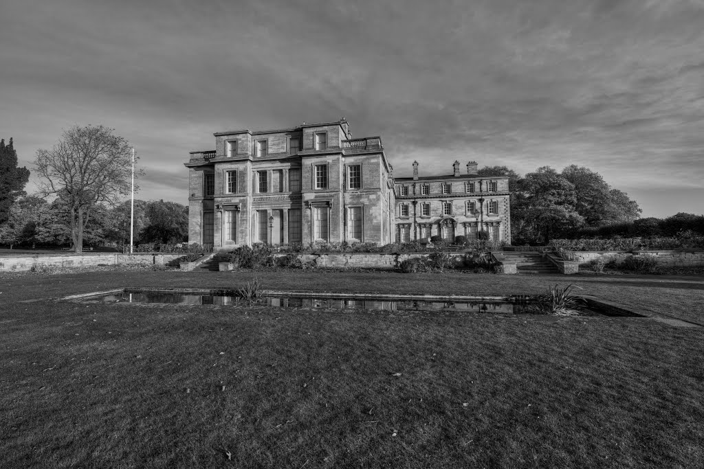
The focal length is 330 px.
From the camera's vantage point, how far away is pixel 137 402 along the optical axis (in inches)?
134

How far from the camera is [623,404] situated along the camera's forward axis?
330 cm

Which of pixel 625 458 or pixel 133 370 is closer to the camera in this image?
pixel 625 458

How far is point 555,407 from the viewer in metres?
3.25

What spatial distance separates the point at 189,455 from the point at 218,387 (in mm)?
1203

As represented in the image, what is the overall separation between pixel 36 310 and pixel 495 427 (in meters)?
9.80

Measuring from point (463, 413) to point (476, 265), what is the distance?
1771cm

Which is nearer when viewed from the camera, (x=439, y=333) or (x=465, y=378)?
(x=465, y=378)

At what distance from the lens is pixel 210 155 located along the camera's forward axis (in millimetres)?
30797

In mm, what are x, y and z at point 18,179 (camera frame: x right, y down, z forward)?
(-34416, -5671, 33688)

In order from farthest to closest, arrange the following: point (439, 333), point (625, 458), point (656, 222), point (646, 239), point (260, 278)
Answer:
1. point (656, 222)
2. point (646, 239)
3. point (260, 278)
4. point (439, 333)
5. point (625, 458)

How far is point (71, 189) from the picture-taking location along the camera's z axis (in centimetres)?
2802

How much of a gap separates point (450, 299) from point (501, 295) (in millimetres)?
1590

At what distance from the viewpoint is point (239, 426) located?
9.71 feet

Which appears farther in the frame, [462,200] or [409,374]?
[462,200]

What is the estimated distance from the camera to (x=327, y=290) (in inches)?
430

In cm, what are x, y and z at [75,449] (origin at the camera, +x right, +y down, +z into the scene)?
(-223, 174, 264)

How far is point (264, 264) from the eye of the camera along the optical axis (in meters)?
22.0

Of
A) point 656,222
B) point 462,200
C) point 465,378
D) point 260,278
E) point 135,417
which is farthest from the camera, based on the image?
point 462,200

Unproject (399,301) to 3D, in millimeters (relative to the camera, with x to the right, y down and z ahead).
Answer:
(1391, 1969, 9648)

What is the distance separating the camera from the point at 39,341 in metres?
5.36

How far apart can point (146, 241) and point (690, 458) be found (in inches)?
2279

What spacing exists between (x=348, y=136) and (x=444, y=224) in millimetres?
22886
